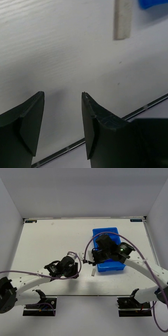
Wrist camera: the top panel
How far is the eraser at (123, 12) laterally from where the fingertips are? Round it. Spell it out. Answer: Eight centimetres right.
tcp to the eraser at (123, 12) along the approach axis, how far
Round it. Spell it out. Answer: Eleven centimetres.
